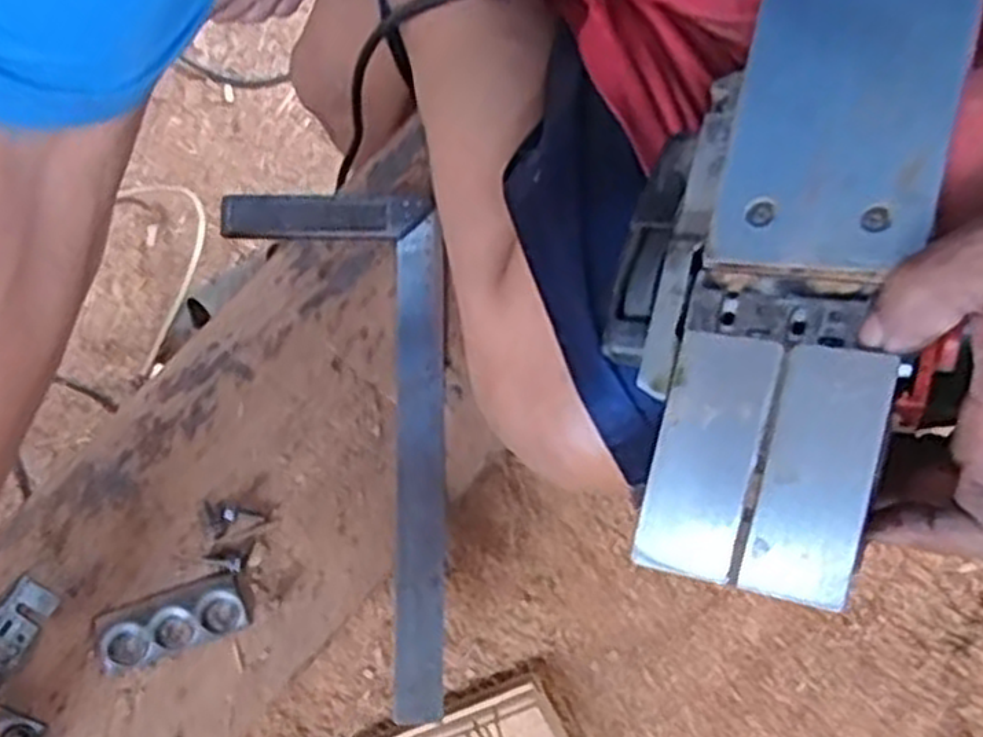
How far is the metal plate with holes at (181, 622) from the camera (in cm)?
52.5
